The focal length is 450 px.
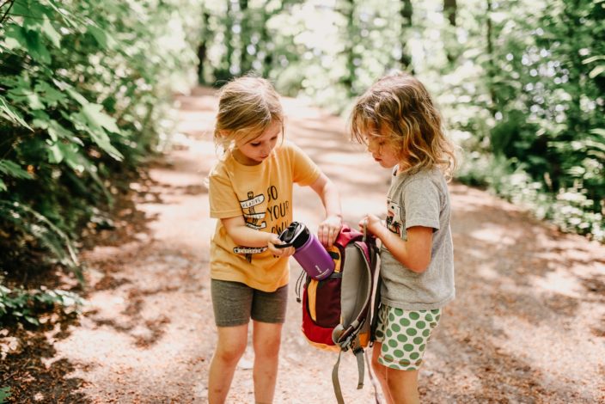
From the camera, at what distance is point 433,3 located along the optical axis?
35.9ft

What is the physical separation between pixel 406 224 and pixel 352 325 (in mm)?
475

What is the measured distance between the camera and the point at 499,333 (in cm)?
356

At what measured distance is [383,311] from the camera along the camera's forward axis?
2.12 metres

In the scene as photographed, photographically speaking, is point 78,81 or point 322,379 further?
point 78,81

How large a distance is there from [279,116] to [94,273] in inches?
111

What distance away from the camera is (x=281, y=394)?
285 cm

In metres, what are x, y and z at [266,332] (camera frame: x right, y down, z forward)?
(-0.18, 0.67, 2.32)

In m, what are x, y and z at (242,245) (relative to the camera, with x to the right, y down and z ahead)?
(-0.28, 0.20, 2.11)

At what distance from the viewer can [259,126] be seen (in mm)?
2002

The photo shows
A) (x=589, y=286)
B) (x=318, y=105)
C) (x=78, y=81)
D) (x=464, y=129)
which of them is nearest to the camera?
(x=589, y=286)

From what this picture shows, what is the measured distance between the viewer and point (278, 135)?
2.19 metres

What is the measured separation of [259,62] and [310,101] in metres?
8.57

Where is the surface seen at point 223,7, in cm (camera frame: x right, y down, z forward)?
(-379, -938, 2181)

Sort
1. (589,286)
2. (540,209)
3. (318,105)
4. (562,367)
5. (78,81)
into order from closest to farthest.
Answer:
(562,367) → (589,286) → (78,81) → (540,209) → (318,105)

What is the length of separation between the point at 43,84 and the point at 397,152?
2143 millimetres

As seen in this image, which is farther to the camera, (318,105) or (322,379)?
(318,105)

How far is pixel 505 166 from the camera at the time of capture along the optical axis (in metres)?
6.90

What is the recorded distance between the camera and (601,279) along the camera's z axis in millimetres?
4312

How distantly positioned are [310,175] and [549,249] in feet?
12.4

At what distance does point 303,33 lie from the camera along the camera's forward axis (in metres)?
17.4

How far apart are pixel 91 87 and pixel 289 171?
412cm

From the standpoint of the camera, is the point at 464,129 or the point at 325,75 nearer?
the point at 464,129
